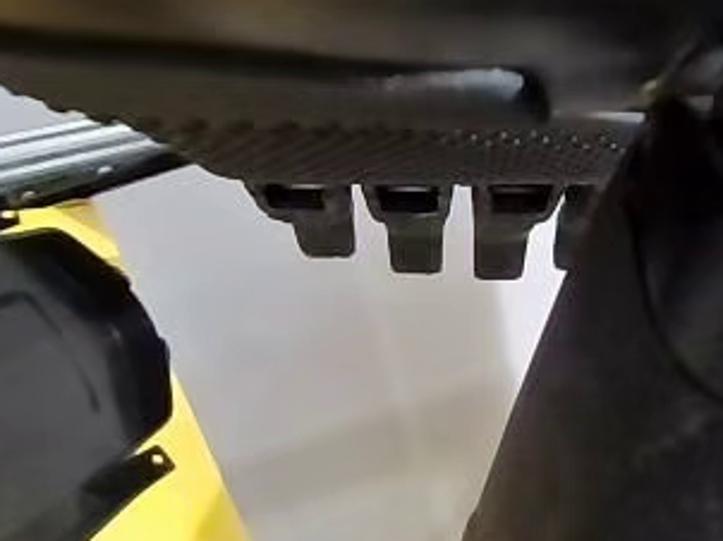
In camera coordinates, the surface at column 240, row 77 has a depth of 6.8 cm.
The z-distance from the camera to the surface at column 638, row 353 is 6.4 cm.
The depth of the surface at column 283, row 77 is 6.7 cm.
